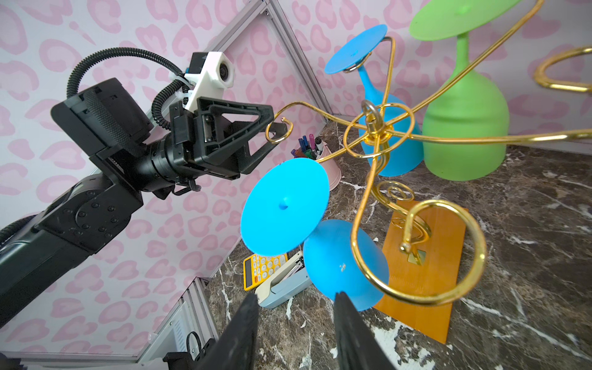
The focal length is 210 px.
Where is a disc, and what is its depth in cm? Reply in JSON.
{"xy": [286, 203], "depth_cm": 15.4}
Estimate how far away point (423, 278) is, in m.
0.353
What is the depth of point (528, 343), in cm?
27.2
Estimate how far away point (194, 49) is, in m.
0.516
